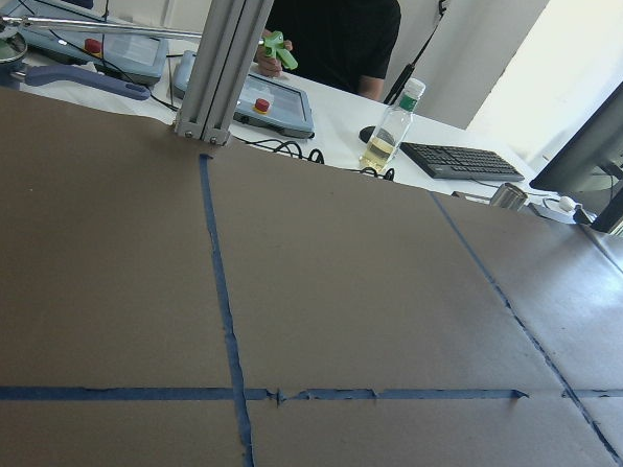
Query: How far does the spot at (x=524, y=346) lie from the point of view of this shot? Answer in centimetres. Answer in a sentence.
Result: The depth is 58 cm.
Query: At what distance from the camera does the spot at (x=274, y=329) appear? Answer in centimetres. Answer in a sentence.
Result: That's 44 cm.
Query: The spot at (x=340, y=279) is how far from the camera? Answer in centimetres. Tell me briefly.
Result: About 54 cm from the camera.
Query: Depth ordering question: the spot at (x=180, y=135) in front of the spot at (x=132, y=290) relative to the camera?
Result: no
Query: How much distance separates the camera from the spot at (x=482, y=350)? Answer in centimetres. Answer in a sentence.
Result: The spot at (x=482, y=350) sits about 54 cm away.
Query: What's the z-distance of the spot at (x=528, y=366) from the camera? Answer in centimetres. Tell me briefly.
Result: About 56 cm from the camera.
